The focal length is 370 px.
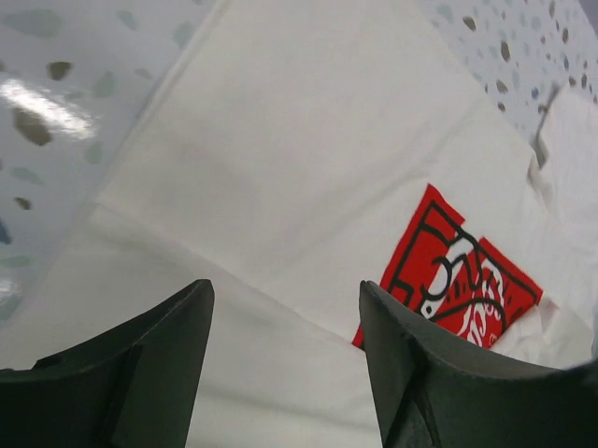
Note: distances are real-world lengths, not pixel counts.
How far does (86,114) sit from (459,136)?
1.021 ft

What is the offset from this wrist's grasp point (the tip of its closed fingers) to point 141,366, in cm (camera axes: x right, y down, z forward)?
(-2.8, 0.7, -6.7)

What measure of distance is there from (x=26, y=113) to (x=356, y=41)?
225 mm

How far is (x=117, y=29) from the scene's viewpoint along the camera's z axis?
202mm

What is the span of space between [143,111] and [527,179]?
40.7 centimetres

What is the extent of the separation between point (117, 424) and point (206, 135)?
0.618 ft

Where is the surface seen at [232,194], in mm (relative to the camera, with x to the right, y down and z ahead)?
(-48, -22, 242)

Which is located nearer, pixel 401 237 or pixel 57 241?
pixel 57 241

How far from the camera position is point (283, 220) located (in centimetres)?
26.2

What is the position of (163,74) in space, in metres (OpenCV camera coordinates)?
(-0.084, -0.091, 0.216)

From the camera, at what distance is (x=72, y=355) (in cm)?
7.4

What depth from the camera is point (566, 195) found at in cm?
46.6

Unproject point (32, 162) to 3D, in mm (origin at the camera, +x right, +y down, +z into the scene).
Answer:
(-142, -33, 187)

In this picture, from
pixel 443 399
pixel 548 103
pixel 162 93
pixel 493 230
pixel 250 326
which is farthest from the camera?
pixel 548 103

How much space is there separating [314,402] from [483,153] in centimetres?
29.1

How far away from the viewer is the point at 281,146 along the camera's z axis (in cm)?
25.7

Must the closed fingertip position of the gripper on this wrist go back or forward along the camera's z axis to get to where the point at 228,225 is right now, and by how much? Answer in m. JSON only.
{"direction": "forward", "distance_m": 0.094}

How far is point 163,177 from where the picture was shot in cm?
22.0

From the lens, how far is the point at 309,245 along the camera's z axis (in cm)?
27.5

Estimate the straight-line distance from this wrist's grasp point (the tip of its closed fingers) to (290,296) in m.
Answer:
0.124

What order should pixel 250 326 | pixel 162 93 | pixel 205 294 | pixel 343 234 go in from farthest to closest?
pixel 343 234
pixel 250 326
pixel 162 93
pixel 205 294

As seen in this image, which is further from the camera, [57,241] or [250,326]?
[250,326]

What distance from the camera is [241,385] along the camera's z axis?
254mm

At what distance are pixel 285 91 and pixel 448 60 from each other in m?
0.178

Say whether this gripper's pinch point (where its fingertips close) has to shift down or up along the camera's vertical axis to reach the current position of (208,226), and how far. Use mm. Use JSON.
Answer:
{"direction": "up", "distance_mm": 25}

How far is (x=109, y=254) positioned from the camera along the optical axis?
0.208 meters

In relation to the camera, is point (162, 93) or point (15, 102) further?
point (162, 93)
